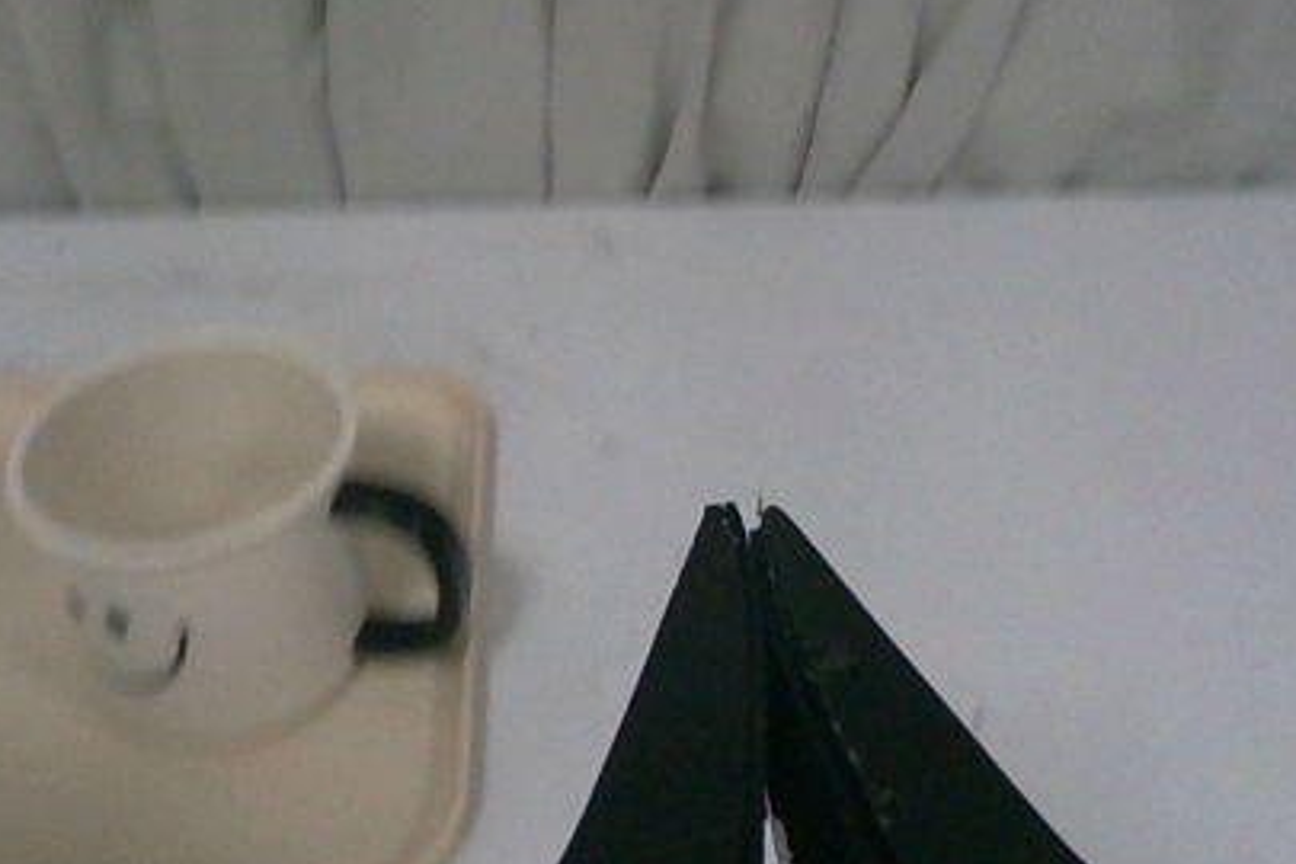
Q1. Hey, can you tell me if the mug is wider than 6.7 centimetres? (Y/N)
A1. Y.

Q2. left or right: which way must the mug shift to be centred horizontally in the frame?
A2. Right.

